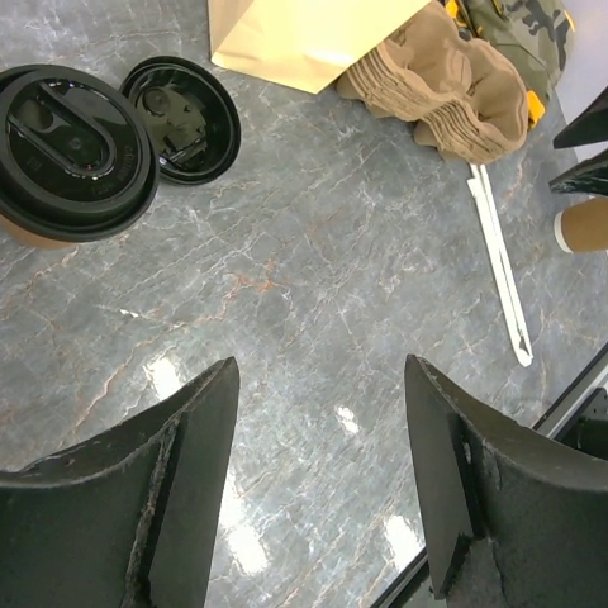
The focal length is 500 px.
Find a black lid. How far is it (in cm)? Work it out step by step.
Pixel: (57, 152)
Edge pixels: (0, 212), (118, 94)
Size in the image = sqrt((118 - 0)^2 + (212 - 94)^2) = 167 px
Real size: about 8.4 cm
Depth = focal length * real size / size in the image = 500 * 8.4 / 167 = 25.1 cm
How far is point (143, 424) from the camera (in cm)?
9.3
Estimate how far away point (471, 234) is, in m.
0.591
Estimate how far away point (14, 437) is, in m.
0.295
